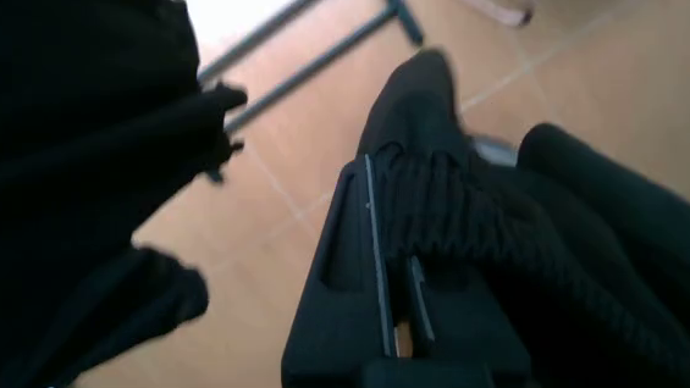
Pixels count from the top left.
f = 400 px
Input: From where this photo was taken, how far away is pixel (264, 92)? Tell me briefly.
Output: Looks like 1.2 m.
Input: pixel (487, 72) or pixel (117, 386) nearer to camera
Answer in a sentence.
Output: It's pixel (487, 72).
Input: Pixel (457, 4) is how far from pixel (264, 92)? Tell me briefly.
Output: Roughly 0.6 m in a straight line.
